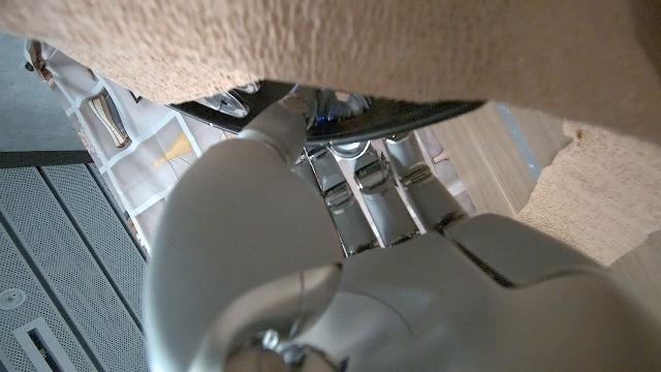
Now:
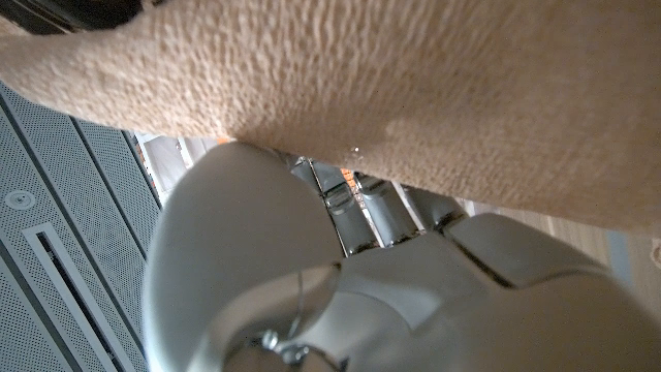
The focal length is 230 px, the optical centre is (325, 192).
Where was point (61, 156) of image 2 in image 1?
[52, 245]
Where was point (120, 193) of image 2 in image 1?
[114, 271]
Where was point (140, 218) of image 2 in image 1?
[137, 292]
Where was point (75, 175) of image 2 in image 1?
[67, 261]
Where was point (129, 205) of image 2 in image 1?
[124, 281]
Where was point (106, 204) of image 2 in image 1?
[101, 284]
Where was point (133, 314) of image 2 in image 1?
out of view
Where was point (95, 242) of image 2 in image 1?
[90, 328]
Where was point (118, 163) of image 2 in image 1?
[110, 241]
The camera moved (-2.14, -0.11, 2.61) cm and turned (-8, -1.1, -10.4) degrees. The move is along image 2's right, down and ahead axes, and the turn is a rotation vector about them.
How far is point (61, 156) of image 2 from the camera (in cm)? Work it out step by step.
Match in image 1: (52, 245)
Lens distortion: small
Corrected for the turn = (52, 245) rotated by (8, 1.1, 10.4) degrees = (62, 164)
Parallax in y = 164 - 156 = 8 px, too small to triangulate
Estimated depth ~ 104.1 cm
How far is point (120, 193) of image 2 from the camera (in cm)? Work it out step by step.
Match in image 1: (114, 271)
Lens distortion: small
Corrected for the turn = (114, 271) rotated by (8, 1.1, 10.4) degrees = (120, 199)
Parallax in y = 199 - 193 = 6 px, too small to triangulate
Estimated depth ~ 119.2 cm
